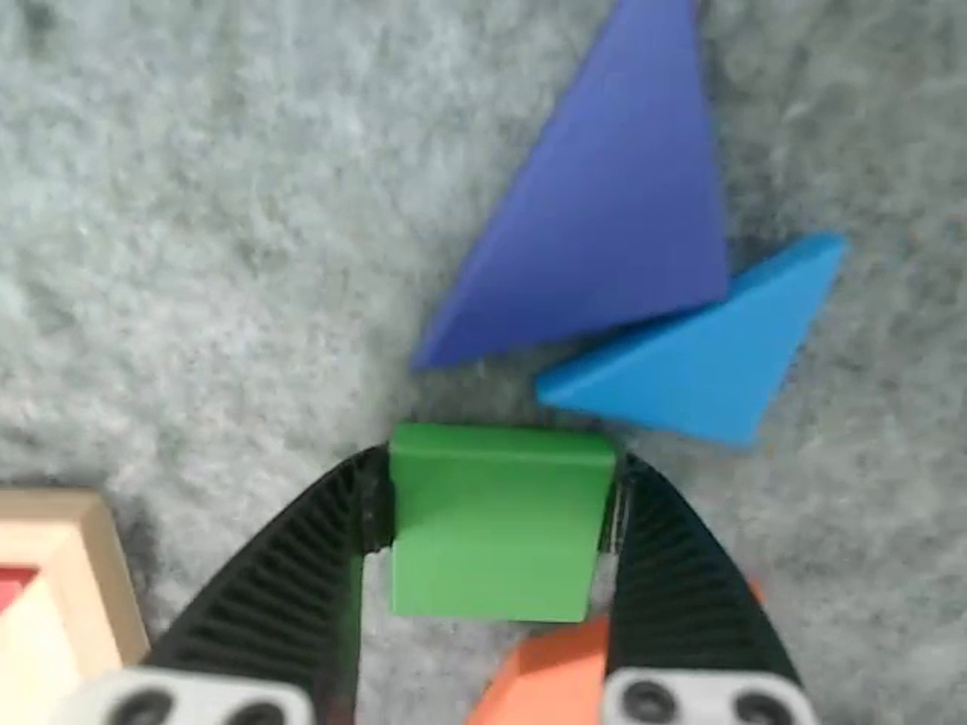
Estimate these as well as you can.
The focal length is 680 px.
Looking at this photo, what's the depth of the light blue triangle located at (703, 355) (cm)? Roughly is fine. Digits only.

10

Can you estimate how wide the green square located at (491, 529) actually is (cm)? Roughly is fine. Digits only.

4

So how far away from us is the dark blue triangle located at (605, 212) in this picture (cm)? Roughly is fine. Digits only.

9

